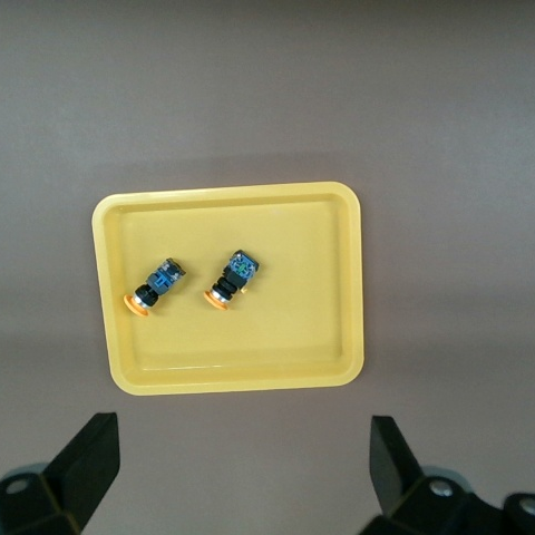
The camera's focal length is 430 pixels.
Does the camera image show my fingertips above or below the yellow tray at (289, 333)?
below

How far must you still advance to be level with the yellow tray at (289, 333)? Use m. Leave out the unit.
0.415

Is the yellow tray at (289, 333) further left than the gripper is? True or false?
false

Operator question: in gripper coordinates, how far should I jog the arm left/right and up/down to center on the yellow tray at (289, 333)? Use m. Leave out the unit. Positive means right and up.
(0.030, -0.076)

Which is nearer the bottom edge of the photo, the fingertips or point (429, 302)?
the fingertips

